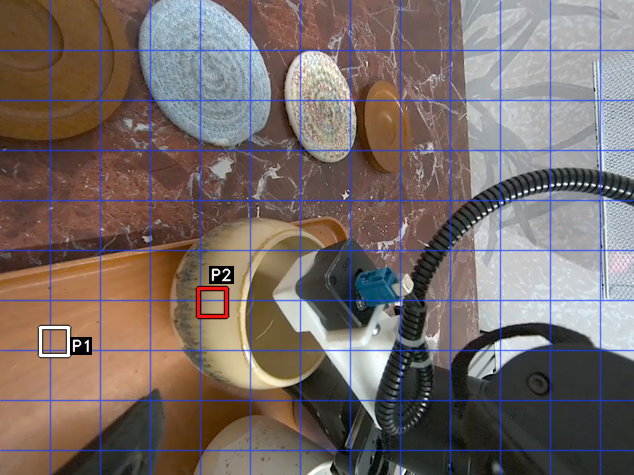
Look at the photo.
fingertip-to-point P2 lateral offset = 0.05 meters left
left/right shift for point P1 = 0.15 meters left
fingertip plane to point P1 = 0.08 meters
